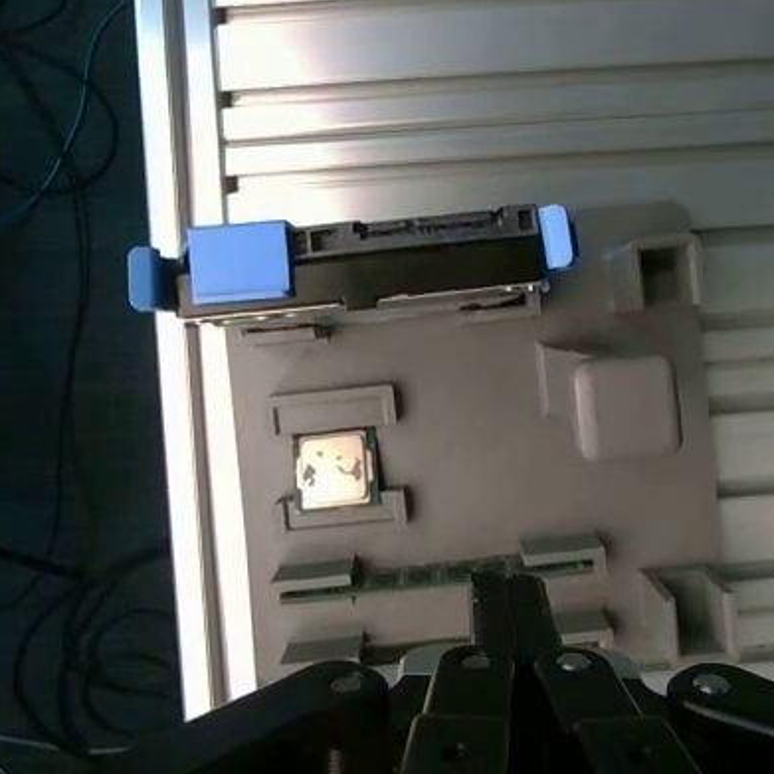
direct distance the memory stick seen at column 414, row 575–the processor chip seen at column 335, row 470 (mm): 59
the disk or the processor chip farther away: processor chip
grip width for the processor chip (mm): 34
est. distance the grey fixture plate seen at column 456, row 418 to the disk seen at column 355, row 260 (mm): 164
